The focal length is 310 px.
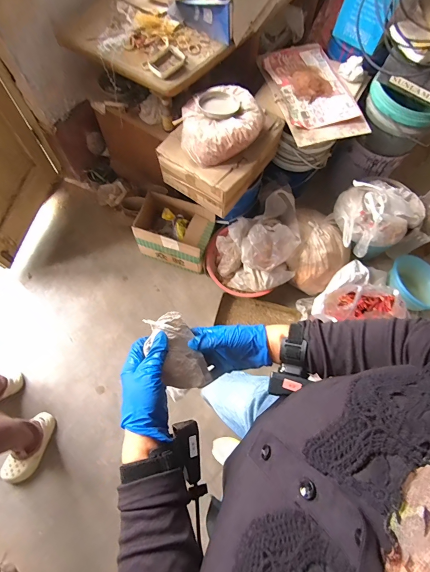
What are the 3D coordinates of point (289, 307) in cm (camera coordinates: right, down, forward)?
(37.0, 10.6, 153.8)

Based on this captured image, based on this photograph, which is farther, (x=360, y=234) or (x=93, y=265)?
(x=93, y=265)

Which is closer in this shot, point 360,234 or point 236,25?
point 236,25

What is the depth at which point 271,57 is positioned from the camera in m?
1.353

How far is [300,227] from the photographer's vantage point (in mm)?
1391

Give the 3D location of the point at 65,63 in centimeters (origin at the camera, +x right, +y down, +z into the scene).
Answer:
(-65.2, -97.1, 134.5)

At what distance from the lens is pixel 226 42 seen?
1.139 metres

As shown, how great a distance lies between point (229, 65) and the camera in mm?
1281

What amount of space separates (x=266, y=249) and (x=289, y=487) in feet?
3.781

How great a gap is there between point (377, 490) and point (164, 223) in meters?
1.442

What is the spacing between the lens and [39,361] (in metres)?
1.452

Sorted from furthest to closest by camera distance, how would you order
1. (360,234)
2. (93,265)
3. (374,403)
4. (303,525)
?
(93,265) > (360,234) > (374,403) > (303,525)

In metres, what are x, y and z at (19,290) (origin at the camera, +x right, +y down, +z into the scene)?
(-1.015, 0.025, 1.602)

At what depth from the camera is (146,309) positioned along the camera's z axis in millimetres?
1560

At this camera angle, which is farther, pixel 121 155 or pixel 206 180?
pixel 121 155

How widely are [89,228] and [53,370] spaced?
2.479 ft

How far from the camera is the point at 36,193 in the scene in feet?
5.315

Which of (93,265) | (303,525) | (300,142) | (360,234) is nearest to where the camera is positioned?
(303,525)

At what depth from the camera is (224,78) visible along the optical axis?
130.6cm

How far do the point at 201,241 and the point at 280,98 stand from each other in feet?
2.281

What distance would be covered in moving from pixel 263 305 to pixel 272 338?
1.114 metres

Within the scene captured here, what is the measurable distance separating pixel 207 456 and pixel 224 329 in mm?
1047

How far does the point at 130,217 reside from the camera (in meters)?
1.640
